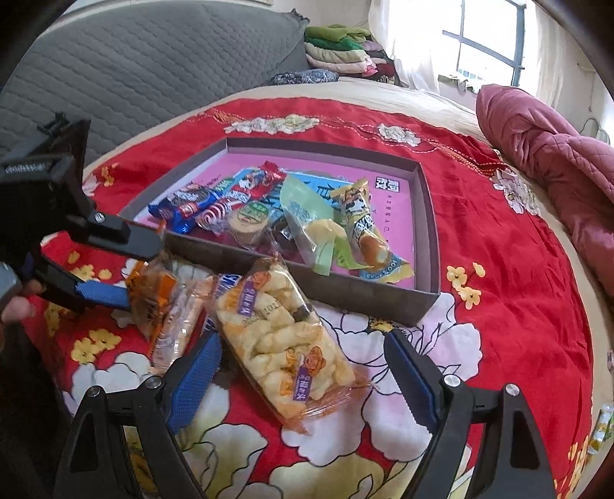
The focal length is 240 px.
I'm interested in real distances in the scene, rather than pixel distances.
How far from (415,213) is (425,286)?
0.111 metres

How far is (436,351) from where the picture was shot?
13.1cm

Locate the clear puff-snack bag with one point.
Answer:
[284,346]

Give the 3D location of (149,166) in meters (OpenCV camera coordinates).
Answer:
(-0.247, -0.163, 0.292)

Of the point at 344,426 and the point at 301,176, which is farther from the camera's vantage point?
the point at 301,176

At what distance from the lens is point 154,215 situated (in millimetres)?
216

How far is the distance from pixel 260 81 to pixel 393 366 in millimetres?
1363

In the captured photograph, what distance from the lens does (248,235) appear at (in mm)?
179

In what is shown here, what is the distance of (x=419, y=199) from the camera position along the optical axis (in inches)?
9.16

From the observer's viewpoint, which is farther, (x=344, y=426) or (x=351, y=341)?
(x=351, y=341)

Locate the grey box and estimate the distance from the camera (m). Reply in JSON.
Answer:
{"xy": [426, 215], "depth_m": 0.200}

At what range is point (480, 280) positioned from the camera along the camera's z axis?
177 millimetres

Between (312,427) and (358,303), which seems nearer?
(312,427)

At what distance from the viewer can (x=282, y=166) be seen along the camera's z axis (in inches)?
11.94

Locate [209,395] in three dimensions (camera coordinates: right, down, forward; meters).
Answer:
(-0.057, 0.076, 0.118)

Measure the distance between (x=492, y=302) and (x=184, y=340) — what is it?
24.9 centimetres

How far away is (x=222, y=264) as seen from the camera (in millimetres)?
171

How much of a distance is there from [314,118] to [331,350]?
509mm

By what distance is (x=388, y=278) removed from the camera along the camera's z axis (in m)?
0.155
